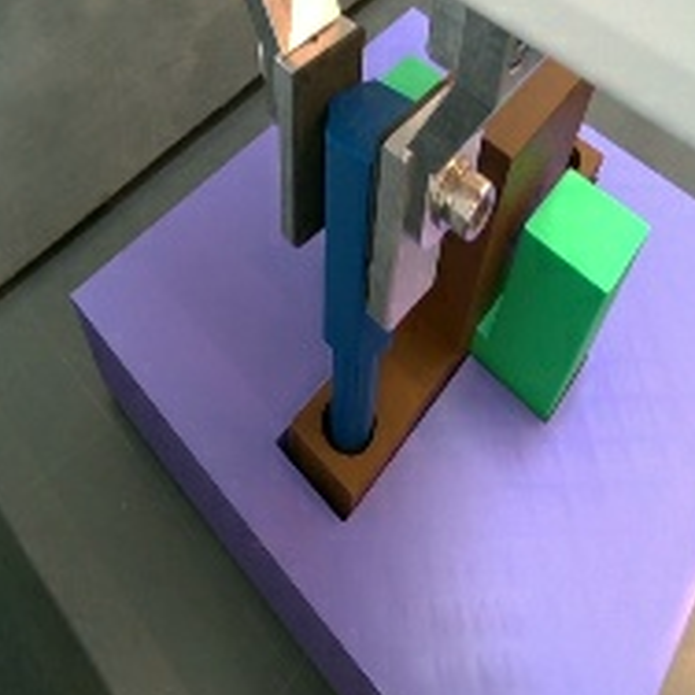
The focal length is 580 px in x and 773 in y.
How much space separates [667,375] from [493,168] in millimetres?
114

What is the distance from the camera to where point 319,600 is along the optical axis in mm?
184

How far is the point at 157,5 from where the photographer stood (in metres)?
0.34

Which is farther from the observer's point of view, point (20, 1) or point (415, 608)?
point (20, 1)

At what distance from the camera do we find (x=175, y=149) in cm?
35.8

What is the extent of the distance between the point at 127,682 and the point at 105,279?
0.400ft

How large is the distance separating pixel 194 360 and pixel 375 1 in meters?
0.31

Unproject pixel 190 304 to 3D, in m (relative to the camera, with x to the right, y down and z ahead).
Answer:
(-0.064, -0.013, 0.235)

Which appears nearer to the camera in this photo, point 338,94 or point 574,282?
point 338,94

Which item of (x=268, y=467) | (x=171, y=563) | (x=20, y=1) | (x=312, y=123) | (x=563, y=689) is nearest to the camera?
(x=312, y=123)

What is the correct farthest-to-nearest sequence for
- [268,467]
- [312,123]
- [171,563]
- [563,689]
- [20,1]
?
[20,1]
[171,563]
[268,467]
[563,689]
[312,123]

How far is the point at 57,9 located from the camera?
30.7 centimetres

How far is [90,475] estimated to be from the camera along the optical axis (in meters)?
0.26

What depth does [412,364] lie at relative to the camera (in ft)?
0.71

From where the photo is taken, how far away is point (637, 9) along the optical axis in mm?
65

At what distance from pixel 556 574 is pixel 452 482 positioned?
0.04 metres

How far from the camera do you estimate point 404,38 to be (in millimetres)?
328

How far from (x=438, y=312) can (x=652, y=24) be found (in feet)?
0.50

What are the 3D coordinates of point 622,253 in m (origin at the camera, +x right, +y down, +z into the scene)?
(0.086, -0.022, 0.185)

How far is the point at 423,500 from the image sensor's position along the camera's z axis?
0.20 meters

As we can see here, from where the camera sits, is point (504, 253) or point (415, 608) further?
point (504, 253)

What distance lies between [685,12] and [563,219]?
0.13 m

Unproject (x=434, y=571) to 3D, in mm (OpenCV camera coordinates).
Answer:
(29, 55, 191)
